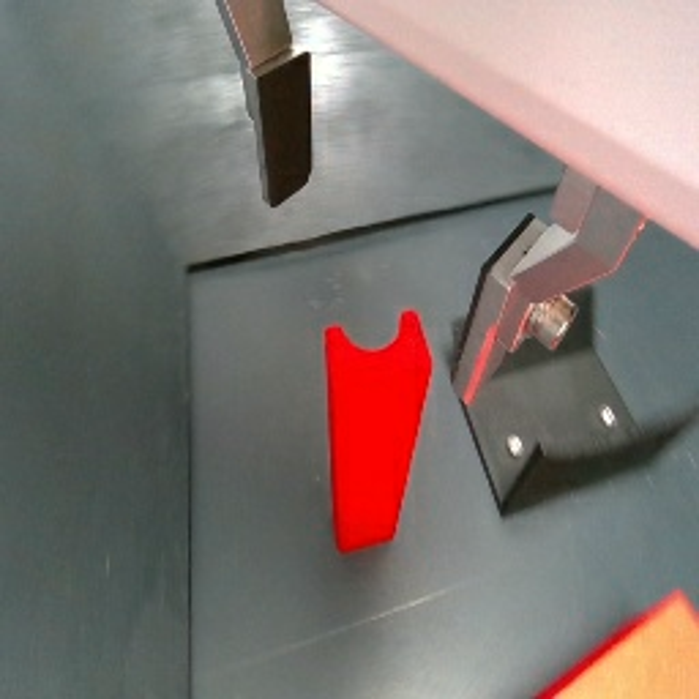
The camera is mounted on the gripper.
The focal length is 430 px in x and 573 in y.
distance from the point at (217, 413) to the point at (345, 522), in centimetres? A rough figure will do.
I'd say 13 cm.
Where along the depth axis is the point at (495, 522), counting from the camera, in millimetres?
About 289 mm.
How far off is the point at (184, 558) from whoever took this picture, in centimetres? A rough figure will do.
It's roughly 27 cm from the lens.
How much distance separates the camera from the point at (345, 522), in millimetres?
Looks like 245 mm.
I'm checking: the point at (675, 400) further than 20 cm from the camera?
Yes.
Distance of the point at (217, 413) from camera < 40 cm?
Yes.
